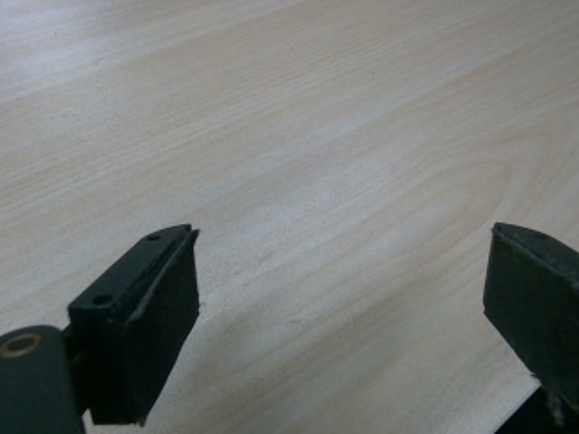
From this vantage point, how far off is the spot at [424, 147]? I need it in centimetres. 16.8 cm or so.
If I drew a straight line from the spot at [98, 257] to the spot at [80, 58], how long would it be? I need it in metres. They're about 0.103 m apart.
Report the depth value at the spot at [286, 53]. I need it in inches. About 7.7 in from the camera.
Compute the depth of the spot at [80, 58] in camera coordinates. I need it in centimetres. Somewhere near 18.3 cm.
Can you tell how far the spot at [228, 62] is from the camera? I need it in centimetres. Looks like 18.9 cm.
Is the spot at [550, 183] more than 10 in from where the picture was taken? no
